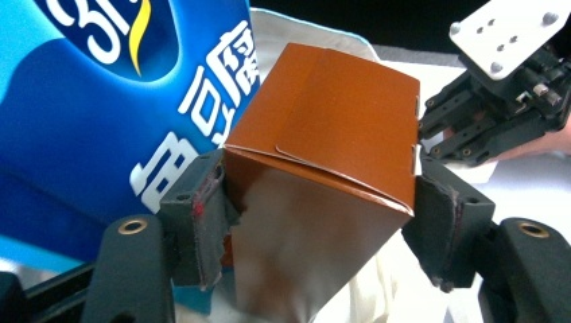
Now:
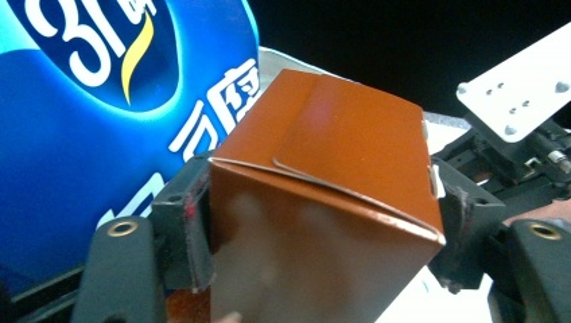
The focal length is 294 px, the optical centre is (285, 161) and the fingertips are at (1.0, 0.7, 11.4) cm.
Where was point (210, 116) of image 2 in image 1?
[211, 79]
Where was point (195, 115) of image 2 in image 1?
[198, 79]
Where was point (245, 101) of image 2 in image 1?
[242, 62]
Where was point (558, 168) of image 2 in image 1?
[545, 101]
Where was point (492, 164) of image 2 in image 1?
[486, 102]
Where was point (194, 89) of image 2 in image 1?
[194, 56]
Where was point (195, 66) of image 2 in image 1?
[192, 34]
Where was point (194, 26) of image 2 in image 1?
out of view
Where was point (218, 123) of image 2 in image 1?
[220, 84]
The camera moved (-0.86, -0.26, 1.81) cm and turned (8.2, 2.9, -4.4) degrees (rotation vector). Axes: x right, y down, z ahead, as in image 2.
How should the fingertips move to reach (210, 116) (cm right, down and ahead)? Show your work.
Match in image 1: (211, 79)
Lens distortion: small
Corrected for the turn = (211, 79) rotated by (-8.2, -2.9, 4.4) degrees = (202, 116)
Parallax in x = 202 − 210 = -8 px, too small to triangulate
Depth ≈ 13.7 cm
Right of the camera = (x − centre x) × depth / focal length = (210 − 285) × 13.7 / 294 = -3.5 cm
Down from the camera = (y − centre y) × depth / focal length = (116 − 161) × 13.7 / 294 = -2.1 cm
Offset = (right, down, depth) − fingertips = (-3.5, -2.1, 13.7) − (1.0, 0.7, 11.4) = (-4.5, -2.8, 2.3) cm
If I closed now, would that point be between the fingertips? no
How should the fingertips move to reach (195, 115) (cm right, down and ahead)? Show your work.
Match in image 1: (198, 79)
Lens distortion: small
Corrected for the turn = (198, 79) rotated by (-8.2, -2.9, 4.4) degrees = (189, 115)
Parallax in x = 189 − 195 = -6 px, too small to triangulate
Depth ≈ 12.7 cm
Right of the camera = (x − centre x) × depth / focal length = (195 − 285) × 12.7 / 294 = -3.9 cm
Down from the camera = (y − centre y) × depth / focal length = (115 − 161) × 12.7 / 294 = -2.0 cm
Offset = (right, down, depth) − fingertips = (-3.9, -2.0, 12.7) − (1.0, 0.7, 11.4) = (-4.9, -2.7, 1.3) cm
If I closed now, would that point be between the fingertips? no
